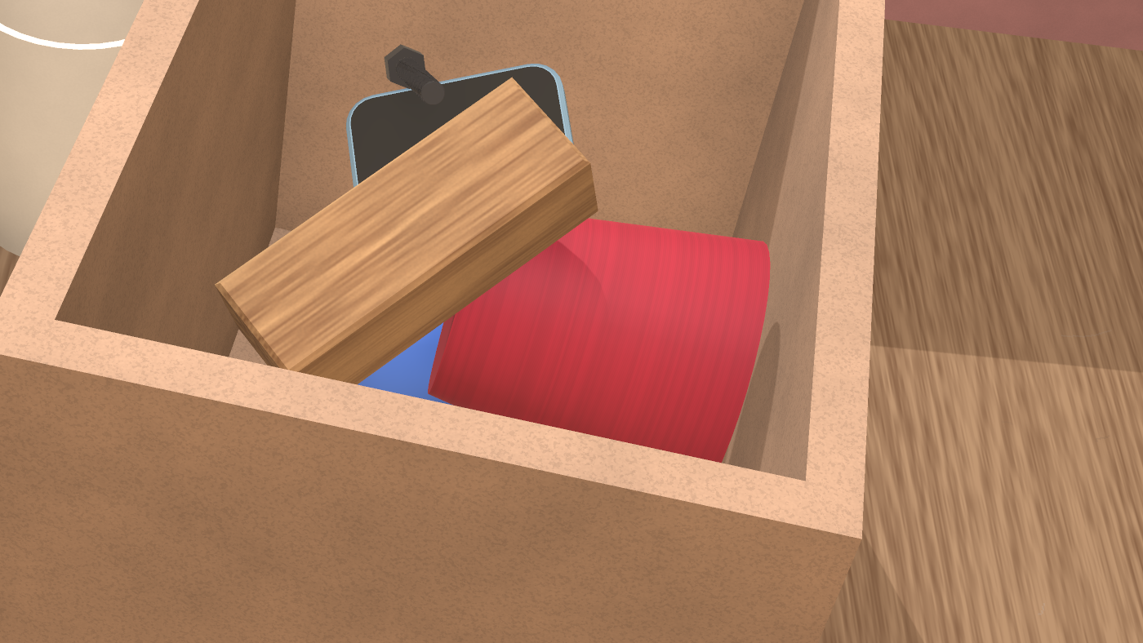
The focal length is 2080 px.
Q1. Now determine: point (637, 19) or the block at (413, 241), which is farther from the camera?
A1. point (637, 19)

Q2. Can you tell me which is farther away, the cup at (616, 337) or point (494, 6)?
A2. point (494, 6)

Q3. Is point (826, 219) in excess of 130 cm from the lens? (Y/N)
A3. N

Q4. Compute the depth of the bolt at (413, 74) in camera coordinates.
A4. 68.0 cm

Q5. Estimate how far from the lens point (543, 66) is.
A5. 70.6 cm

